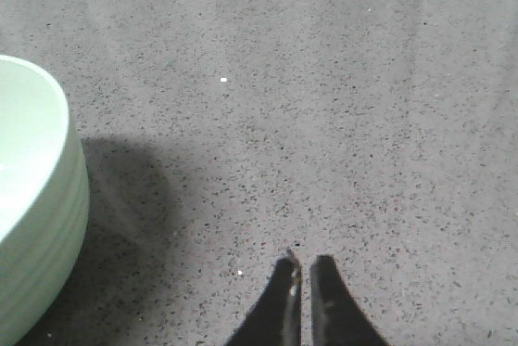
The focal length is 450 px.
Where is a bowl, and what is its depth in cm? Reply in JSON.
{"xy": [32, 222], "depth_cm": 17.8}
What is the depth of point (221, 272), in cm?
25.8
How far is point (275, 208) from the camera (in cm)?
28.6
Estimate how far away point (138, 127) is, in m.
0.355
